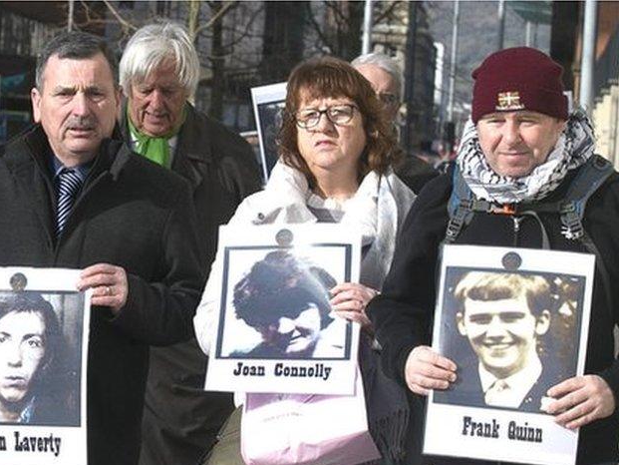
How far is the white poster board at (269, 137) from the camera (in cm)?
714.5
